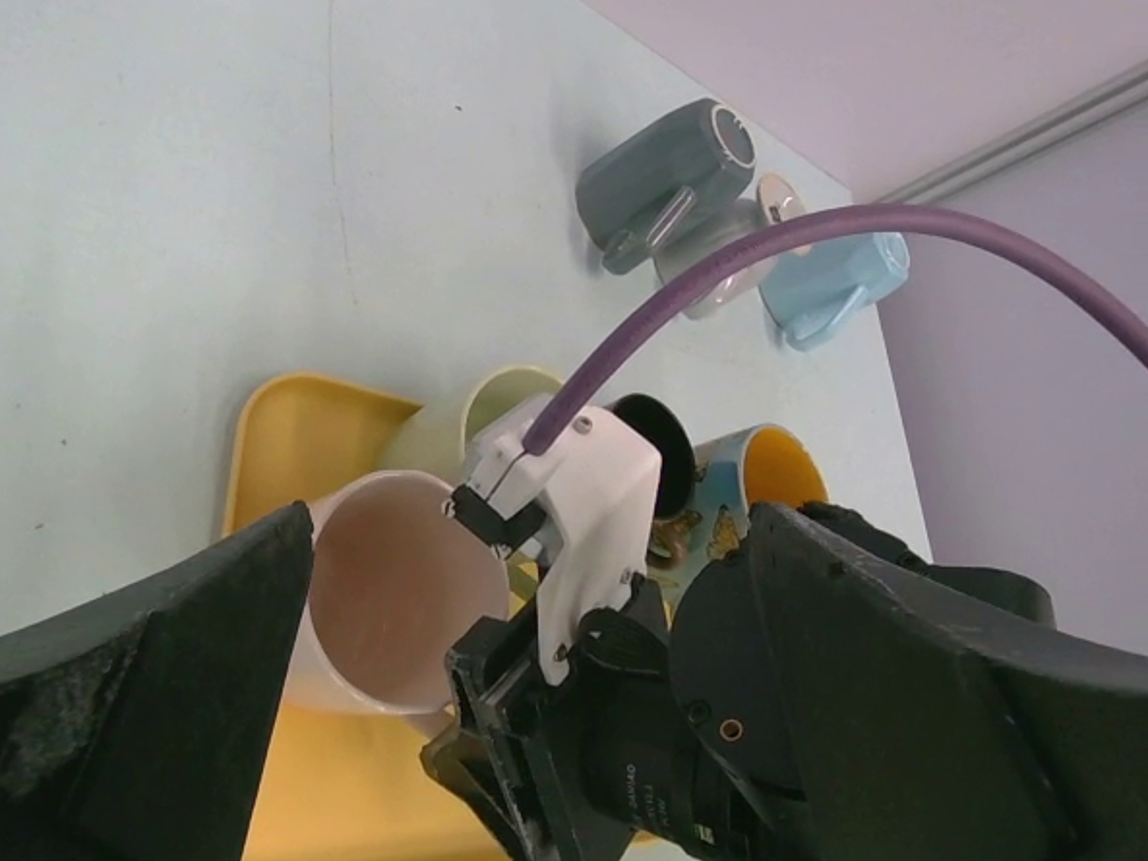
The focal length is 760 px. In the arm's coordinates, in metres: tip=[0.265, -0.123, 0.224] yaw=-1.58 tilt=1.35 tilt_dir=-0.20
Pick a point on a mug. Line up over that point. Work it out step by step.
Mug: pixel (397, 585)
Spot straight below the gripper: (194, 635)
Error right in the picture ≈ 0.079 m
Error up in the picture ≈ 0.027 m
Picture right, in the arm's axes = (cos(yaw), sin(yaw)) = (cos(-1.58), sin(-1.58)) = (-0.009, -1.000)
Picture up, in the arm's axes = (-sin(yaw), cos(yaw)) = (1.000, -0.009)
Move = error right × picture right + error up × picture up = 0.079 × (-0.009, -1.000) + 0.027 × (1.000, -0.009) = (0.026, -0.079) m
New position = tip + move = (0.265, -0.123) + (0.026, -0.079) = (0.291, -0.202) m
Distance to move = √(0.026² + (-0.079)²) = 0.083 m
Lined up before the move (within 0.02 m)? 0.083 ≥ 0.02, so no
